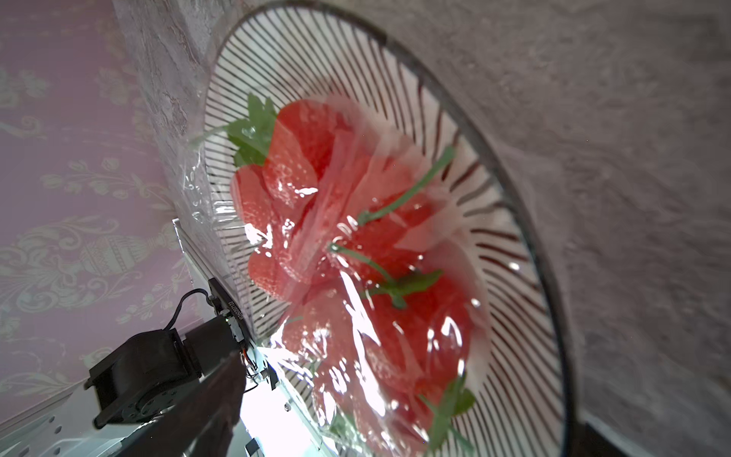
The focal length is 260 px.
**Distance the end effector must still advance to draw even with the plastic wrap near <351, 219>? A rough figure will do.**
0.02 m

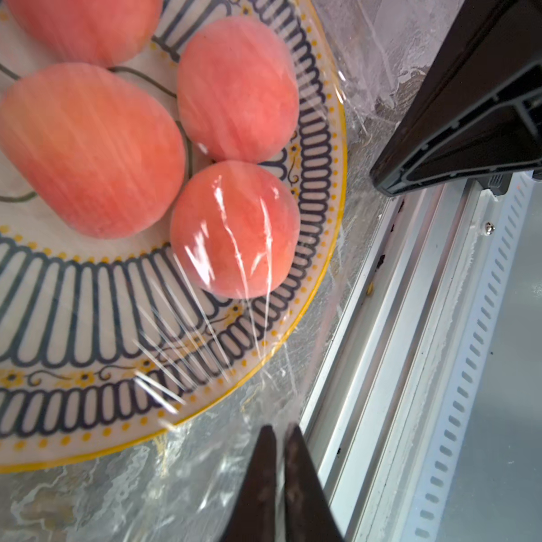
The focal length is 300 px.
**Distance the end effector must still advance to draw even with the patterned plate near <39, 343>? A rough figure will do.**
0.02 m

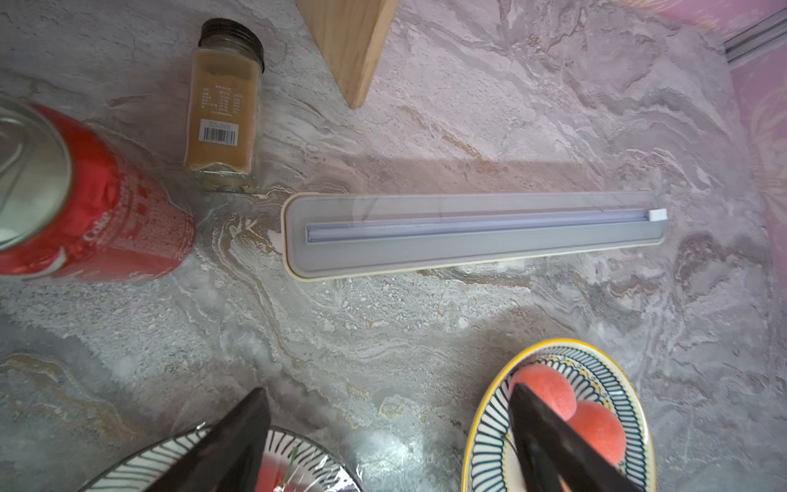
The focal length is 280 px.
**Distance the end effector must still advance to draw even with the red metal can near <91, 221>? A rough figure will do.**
0.04 m

